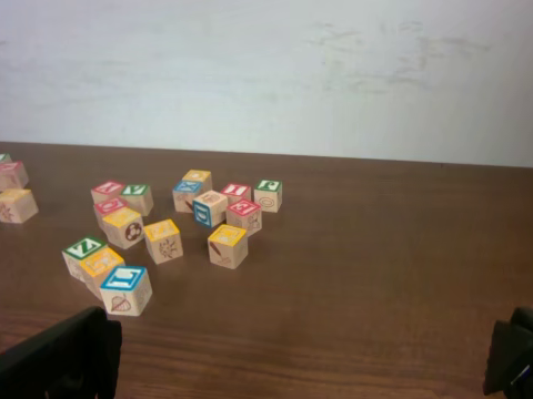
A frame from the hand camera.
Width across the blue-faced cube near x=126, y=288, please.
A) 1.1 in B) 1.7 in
B
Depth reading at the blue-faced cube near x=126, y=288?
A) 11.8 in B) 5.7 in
A
